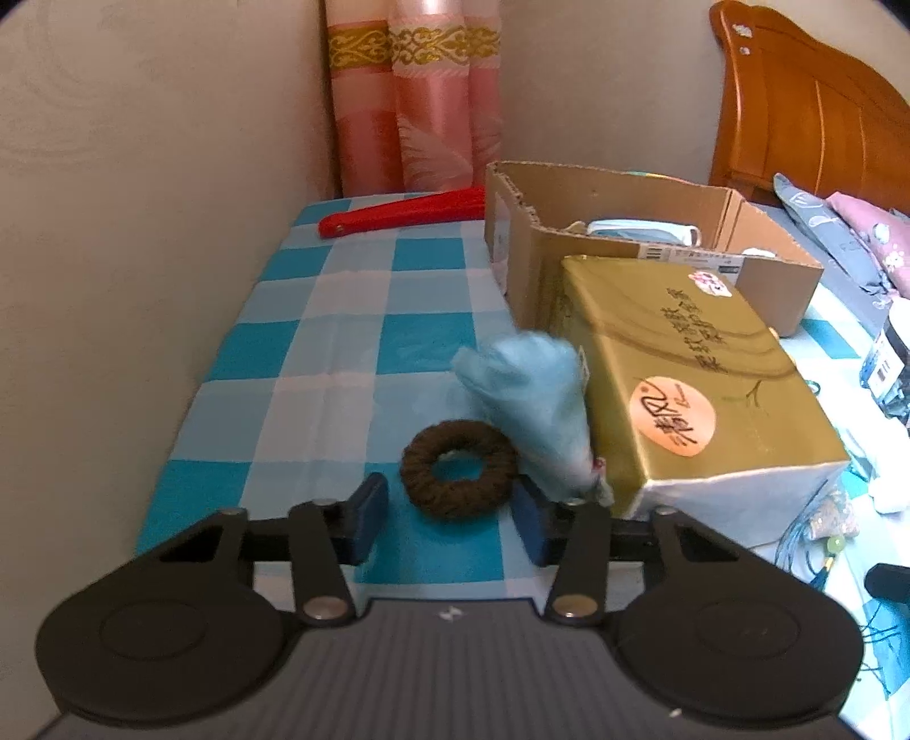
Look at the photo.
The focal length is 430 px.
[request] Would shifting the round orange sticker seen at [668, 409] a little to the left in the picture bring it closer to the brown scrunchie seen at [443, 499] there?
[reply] yes
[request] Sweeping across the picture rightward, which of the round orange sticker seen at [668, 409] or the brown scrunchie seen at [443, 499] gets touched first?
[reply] the brown scrunchie
